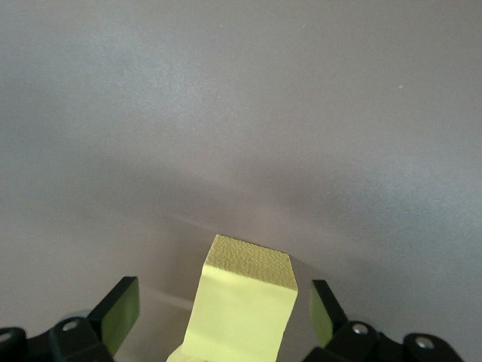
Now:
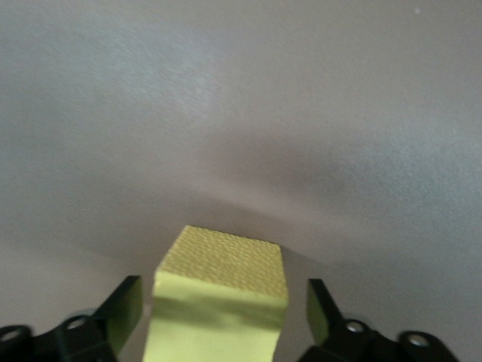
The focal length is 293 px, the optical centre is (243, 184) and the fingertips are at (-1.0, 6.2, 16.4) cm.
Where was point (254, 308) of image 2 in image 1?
[273, 296]
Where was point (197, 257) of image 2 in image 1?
[229, 258]
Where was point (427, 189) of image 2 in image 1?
[405, 218]
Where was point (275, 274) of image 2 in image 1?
[287, 274]
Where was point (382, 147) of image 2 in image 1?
[372, 183]
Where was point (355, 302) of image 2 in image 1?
[346, 306]
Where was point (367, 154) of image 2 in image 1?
[361, 188]
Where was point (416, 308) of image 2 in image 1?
[394, 313]
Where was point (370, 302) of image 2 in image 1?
[358, 306]
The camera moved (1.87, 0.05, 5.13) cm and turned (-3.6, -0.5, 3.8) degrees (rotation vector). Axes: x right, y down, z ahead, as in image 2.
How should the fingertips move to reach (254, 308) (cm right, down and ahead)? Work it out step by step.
Match in image 1: (273, 296)
Lens distortion: small
With the camera's turn undone = (273, 296) rotated by (3.6, 0.5, -3.8) degrees = (282, 273)
Shift in y = 273 - 308 = -35 px
Pixels from centre = 273 - 184 = 89 px
Depth = (focal length * move down - pixels from centre * move ahead) / shift = (293 * 0.05 - 89 * 5.13) / (-35) = (14.65 - 456.57) / (-35) = -441.92 / (-35) = 12.6 cm
Right of the camera = (x - centre x) * depth / focal length = (254 - 243) * 12.6 / 293 = 0.5 cm
Down from the camera = (y - centre y) * depth / focal length = (308 - 184) * 12.6 / 293 = 5.3 cm
Offset = (right, down, depth) - fingertips = (0.5, 5.3, 12.6) - (-1.0, 6.2, 16.4) = (1.5, -0.9, -3.8) cm
Would closing now pinch that exact spot? maybe
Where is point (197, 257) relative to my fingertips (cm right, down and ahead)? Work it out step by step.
Match in image 1: (229, 258)
Lens distortion: small
With the camera's turn undone = (229, 258) rotated by (3.6, 0.5, -3.8) degrees = (236, 239)
Shift in x = 236 - 197 = 39 px
Pixels from centre = 236 - 243 = -7 px
Depth = (focal length * move right - pixels from centre * move ahead) / shift = (293 * 1.87 - (-7) * 5.13) / 39 = (547.91 - (-35.91)) / 39 = 583.82 / 39 = 15.0 cm
Right of the camera = (x - centre x) * depth / focal length = (197 - 243) * 15.0 / 293 = -2.4 cm
Down from the camera = (y - centre y) * depth / focal length = (257 - 184) * 15.0 / 293 = 3.7 cm
Offset = (right, down, depth) - fingertips = (-2.4, 3.7, 15.0) - (-1.0, 6.2, 16.4) = (-1.4, -2.5, -1.4) cm
Would closing now pinch that exact spot? no
